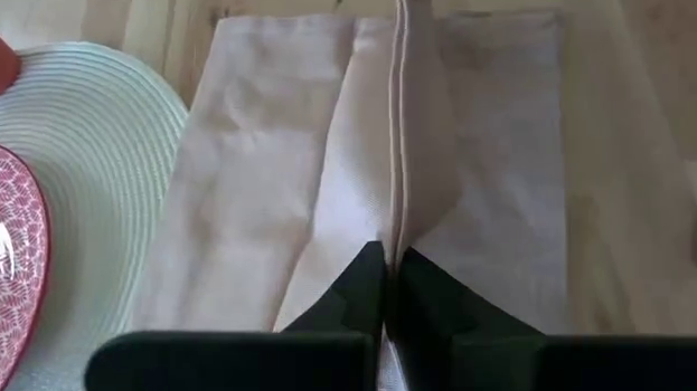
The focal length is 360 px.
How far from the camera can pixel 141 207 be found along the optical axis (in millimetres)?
235

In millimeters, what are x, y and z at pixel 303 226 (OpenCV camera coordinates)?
(-26, 18, 213)

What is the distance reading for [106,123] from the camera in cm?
26.3

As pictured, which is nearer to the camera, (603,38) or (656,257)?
(656,257)

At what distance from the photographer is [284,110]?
0.24 m

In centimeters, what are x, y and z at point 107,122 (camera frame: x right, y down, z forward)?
(-17.5, -5.3, 26.4)

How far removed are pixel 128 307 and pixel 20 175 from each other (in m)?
0.12

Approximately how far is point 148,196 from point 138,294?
6.3 cm

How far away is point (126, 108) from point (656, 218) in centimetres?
33.9

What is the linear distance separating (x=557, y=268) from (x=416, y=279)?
0.14 m

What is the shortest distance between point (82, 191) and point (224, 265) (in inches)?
4.81

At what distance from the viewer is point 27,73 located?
0.30m

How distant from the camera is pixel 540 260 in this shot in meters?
0.18

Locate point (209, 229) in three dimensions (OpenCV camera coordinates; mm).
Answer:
(-85, 21, 223)

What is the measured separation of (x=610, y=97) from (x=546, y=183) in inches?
2.63

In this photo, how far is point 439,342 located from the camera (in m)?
0.06

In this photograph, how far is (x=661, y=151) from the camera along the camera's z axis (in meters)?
0.19

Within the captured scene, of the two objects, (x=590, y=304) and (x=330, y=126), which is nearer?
(x=590, y=304)

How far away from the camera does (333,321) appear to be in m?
0.06

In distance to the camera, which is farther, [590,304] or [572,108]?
[572,108]

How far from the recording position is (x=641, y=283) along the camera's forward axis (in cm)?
17.3
